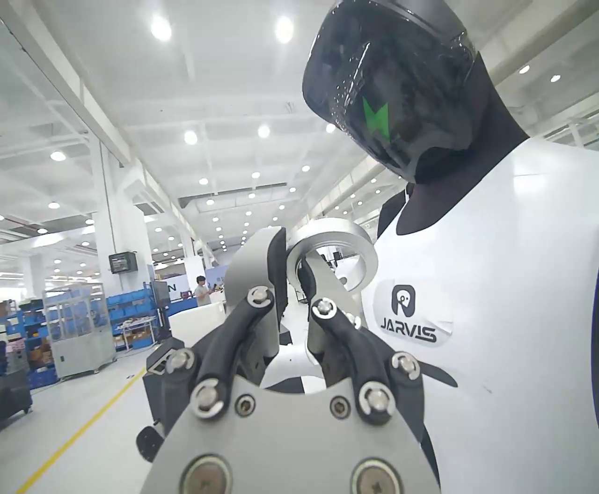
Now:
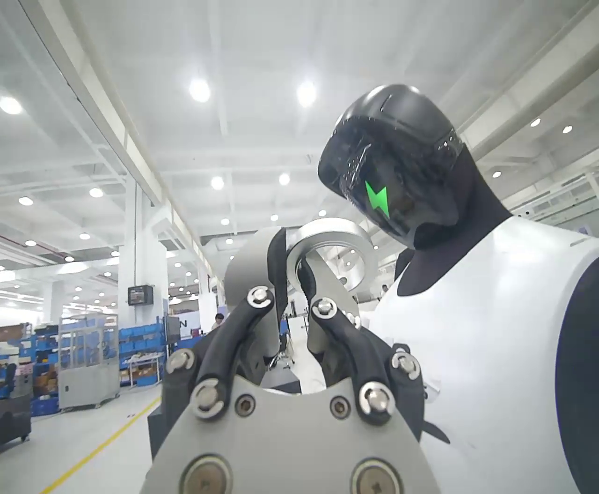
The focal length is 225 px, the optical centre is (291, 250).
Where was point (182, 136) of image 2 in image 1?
[145, 84]
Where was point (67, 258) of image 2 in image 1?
[40, 230]
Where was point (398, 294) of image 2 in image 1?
[398, 232]
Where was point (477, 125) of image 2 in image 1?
hidden
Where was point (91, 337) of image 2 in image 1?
[78, 307]
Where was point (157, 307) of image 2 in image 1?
[143, 273]
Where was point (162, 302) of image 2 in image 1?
[146, 268]
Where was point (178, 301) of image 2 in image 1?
[164, 266]
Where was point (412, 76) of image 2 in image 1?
hidden
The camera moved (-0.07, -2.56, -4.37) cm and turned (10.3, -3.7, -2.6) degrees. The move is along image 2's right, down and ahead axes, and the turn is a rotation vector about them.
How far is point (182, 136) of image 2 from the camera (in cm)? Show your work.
Match in image 1: (145, 84)
Lens distortion: too large to triangulate
Estimated depth ~ 487.5 cm
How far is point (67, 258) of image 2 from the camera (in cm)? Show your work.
Match in image 1: (40, 230)
Lens distortion: too large to triangulate
Estimated depth ~ 662.6 cm
